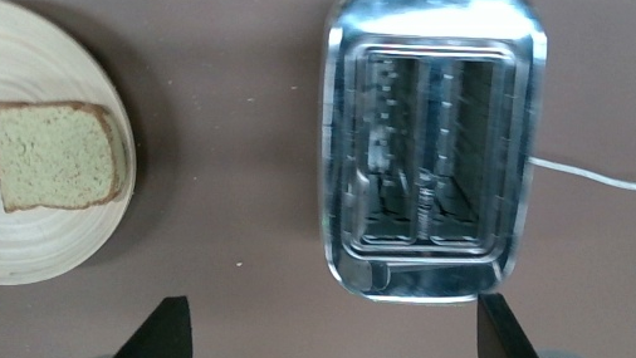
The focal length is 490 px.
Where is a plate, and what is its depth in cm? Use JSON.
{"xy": [18, 55], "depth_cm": 48.3}
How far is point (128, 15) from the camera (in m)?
0.50
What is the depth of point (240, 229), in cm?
55.6
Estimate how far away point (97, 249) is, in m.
0.51
